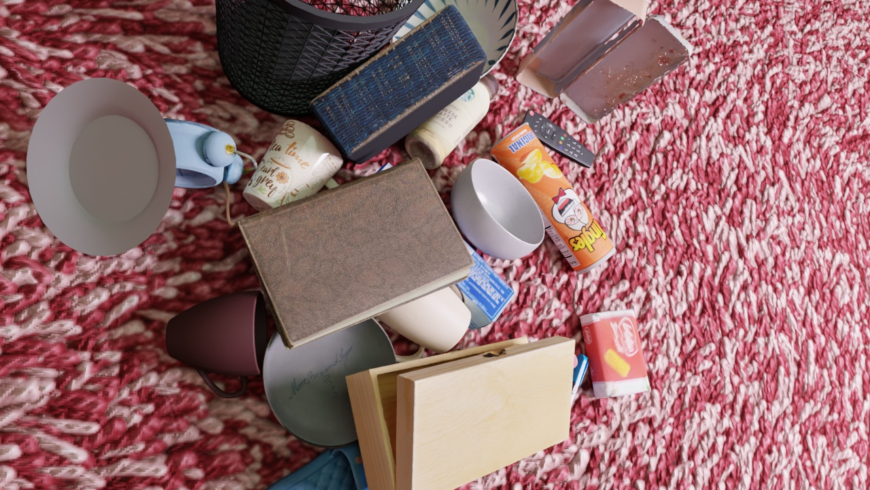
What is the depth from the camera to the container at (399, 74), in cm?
71.4
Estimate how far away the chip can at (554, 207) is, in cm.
85.2
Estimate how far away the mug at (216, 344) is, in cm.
63.4
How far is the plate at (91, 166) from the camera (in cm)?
61.8
